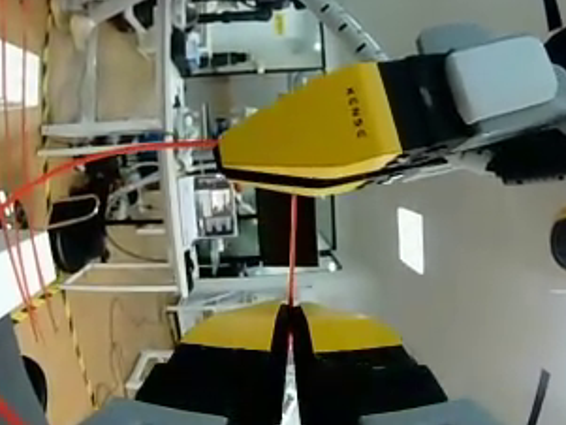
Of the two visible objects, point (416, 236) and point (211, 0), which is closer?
point (211, 0)

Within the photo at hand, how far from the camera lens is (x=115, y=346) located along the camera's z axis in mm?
2713

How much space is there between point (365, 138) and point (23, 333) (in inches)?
78.43

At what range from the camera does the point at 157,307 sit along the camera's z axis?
4.049 metres

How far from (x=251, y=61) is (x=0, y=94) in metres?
5.581

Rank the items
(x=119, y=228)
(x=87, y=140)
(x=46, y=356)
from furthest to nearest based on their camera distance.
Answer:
(x=119, y=228) → (x=87, y=140) → (x=46, y=356)

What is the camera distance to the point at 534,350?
1939 mm

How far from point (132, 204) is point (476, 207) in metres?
2.580

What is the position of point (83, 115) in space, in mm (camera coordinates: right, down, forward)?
(-1308, -579, 2302)

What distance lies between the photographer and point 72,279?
202.6 cm

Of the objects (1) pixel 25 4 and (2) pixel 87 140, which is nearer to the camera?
(1) pixel 25 4

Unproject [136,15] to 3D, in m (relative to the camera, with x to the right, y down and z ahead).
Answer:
(-1.206, -1.528, 2.748)

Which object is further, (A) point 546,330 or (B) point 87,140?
(B) point 87,140

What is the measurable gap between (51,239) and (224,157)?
59.56 inches

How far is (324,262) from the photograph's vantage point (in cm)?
606.7

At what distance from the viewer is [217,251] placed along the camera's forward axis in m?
2.291

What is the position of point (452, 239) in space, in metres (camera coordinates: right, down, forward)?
(1.335, 0.259, 2.966)

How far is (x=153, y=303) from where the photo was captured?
3895mm

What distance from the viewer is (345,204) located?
19.429 ft

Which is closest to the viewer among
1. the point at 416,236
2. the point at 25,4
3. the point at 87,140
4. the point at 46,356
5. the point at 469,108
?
the point at 469,108

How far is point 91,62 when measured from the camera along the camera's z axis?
7.597ft

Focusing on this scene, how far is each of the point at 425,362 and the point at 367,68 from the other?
13.280ft

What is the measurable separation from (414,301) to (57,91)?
11.776 ft
